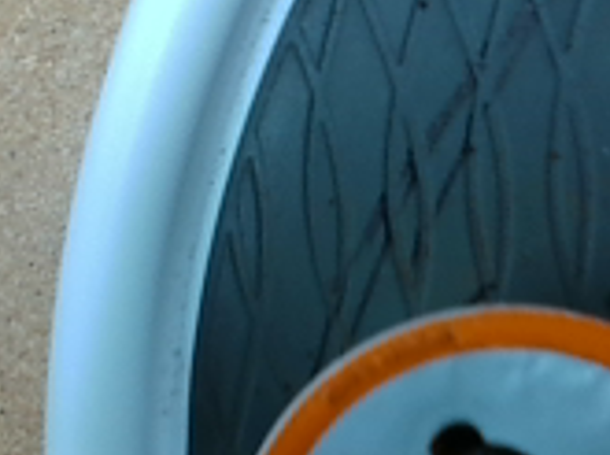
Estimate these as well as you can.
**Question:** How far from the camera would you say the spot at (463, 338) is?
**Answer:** From the lens, the spot at (463, 338) is about 0.10 m away.

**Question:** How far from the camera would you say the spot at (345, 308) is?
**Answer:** From the lens, the spot at (345, 308) is about 0.14 m away.

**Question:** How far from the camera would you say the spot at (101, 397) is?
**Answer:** From the lens, the spot at (101, 397) is about 0.14 m away.

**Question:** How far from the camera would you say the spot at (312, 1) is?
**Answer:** From the lens, the spot at (312, 1) is about 0.14 m away.

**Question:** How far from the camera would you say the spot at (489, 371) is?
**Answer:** From the lens, the spot at (489, 371) is about 0.10 m away.

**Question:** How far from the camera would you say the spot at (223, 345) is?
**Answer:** From the lens, the spot at (223, 345) is about 0.14 m away.

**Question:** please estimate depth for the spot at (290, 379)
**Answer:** The spot at (290, 379) has a depth from the camera of 0.14 m.

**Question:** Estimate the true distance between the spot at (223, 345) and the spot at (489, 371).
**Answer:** From the spot at (223, 345) to the spot at (489, 371) it is 0.05 m.

